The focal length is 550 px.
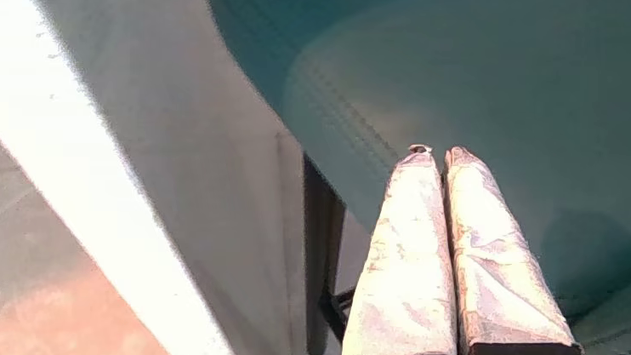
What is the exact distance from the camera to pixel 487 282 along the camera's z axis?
92 mm

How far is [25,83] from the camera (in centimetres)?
21.0

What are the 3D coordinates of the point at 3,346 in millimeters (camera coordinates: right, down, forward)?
(-450, 247, 861)

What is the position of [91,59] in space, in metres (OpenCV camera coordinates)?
(-0.084, -0.045, 0.225)

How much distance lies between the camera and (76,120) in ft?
0.74

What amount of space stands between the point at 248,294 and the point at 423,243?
0.43 metres

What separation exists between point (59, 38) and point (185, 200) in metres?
0.15

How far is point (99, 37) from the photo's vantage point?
238 millimetres

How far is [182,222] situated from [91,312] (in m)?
0.65

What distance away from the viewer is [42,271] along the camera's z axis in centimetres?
94.2

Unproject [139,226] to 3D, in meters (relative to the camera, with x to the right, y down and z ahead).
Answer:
(-0.083, 0.024, 0.279)

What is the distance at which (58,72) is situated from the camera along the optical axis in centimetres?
20.8

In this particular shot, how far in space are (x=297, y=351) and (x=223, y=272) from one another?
42.3cm

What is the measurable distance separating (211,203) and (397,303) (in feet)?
1.06

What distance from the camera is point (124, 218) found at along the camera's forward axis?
0.27m

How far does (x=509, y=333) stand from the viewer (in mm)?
81

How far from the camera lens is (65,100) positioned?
0.22 m

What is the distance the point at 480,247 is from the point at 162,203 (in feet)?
0.72
